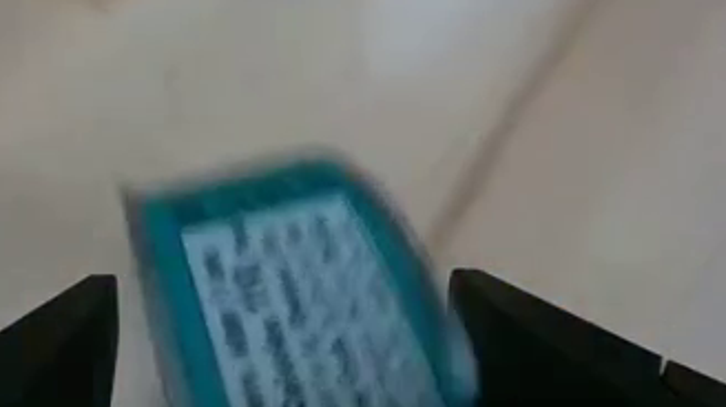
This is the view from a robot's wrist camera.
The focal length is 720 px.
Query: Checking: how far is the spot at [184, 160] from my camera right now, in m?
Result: 0.173 meters
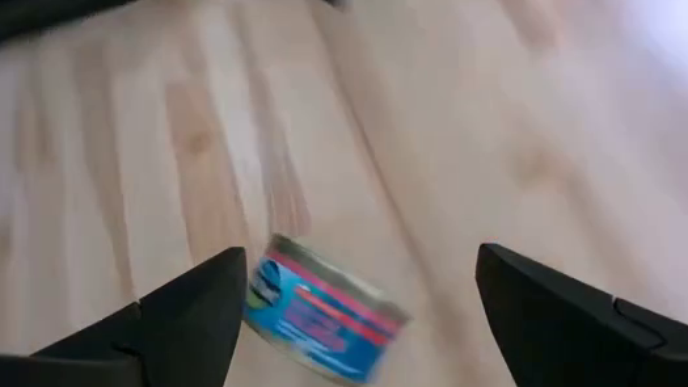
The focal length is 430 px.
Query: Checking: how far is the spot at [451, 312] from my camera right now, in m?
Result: 0.253 meters
